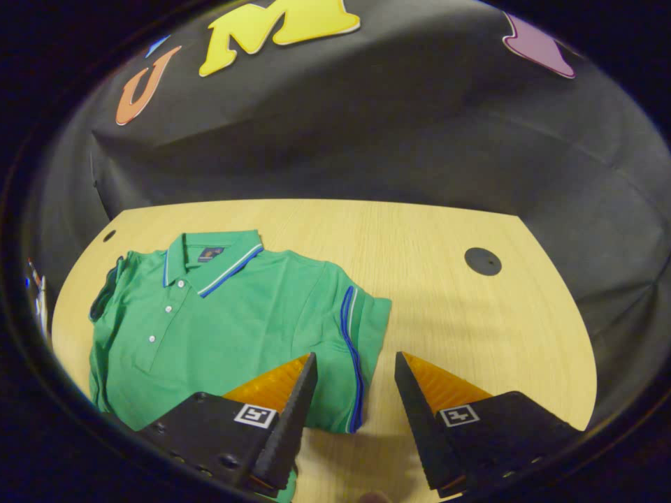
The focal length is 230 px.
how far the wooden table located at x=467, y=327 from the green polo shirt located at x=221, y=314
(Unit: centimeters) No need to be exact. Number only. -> 25
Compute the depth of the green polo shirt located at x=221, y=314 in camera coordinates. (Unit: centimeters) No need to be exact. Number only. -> 21
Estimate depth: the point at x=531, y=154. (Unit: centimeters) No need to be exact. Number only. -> 23
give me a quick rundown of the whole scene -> A green polo shirt with blue and white trim lies on a light wood-look table, mostly on the left side. Two black gripper fingers with orange parts and square markers reach in from the bottom. Behind the table is a dark sheet with colorful letters on it, including an orange U and a yellow M.
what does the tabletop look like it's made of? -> It looks like light wood or a wood-grain laminate.
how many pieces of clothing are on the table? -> Just one.
